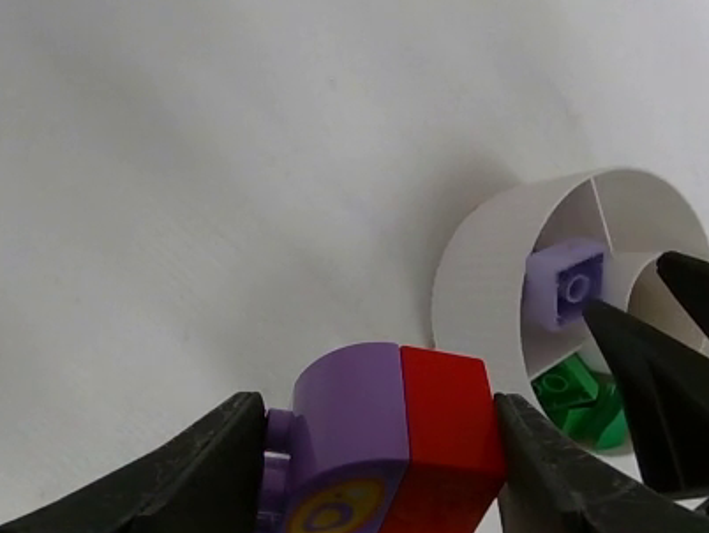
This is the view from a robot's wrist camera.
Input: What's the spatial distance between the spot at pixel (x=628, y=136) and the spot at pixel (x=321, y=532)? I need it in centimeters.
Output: 42.3cm.
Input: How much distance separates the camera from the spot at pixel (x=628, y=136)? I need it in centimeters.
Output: 47.6cm.
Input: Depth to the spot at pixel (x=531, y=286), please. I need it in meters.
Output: 0.324m.
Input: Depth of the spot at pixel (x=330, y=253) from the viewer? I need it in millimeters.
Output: 371mm.
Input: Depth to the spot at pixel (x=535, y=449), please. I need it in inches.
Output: 4.1in.
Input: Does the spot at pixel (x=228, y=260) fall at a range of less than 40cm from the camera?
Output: Yes.
